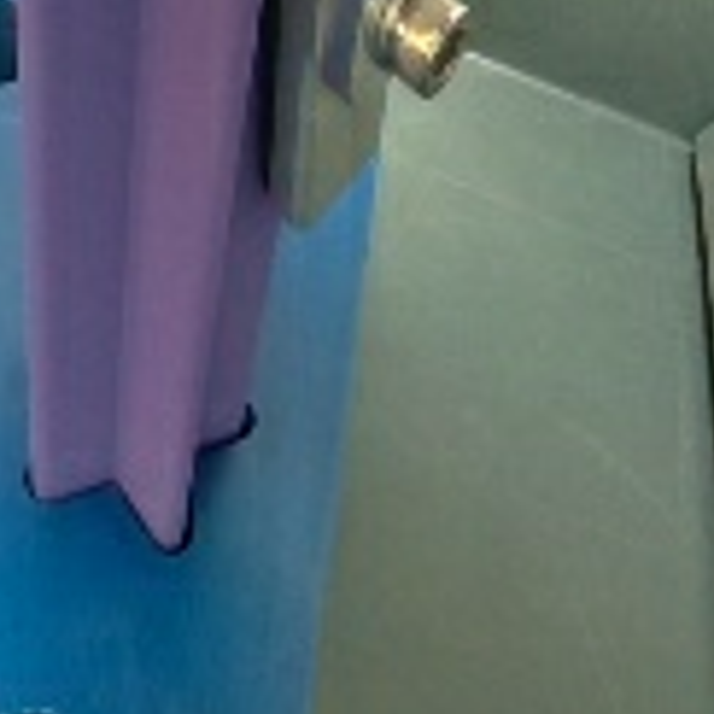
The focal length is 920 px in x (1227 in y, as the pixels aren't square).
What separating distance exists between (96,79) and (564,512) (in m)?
0.176

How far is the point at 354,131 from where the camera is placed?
5.28 inches

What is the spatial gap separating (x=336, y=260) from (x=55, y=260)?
0.099 m

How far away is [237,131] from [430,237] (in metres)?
0.179

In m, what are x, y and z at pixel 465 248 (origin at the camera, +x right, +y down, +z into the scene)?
(0.033, -0.026, 0.297)

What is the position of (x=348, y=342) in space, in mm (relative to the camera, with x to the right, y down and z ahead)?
(-2, -3, 215)

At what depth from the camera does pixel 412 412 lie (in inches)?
10.28

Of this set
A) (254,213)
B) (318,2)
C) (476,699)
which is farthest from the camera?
(476,699)

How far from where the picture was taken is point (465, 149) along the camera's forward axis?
0.322 m

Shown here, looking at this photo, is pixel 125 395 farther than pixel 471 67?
No

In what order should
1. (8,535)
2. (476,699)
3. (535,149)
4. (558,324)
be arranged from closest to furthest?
(8,535), (476,699), (558,324), (535,149)

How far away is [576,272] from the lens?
0.306 m

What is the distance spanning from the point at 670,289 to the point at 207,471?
0.613 ft

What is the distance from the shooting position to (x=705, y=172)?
0.338 m

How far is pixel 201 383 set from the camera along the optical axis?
15.1 centimetres

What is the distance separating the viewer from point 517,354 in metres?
0.282

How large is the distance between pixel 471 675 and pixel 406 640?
16 millimetres

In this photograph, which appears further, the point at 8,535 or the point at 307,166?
the point at 8,535

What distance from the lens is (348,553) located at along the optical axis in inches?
9.22

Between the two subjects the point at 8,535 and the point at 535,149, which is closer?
the point at 8,535

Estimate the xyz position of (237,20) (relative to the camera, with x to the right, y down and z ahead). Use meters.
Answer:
(-0.014, -0.031, 0.109)

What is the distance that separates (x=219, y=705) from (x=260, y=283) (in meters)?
0.056

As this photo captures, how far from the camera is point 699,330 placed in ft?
1.012
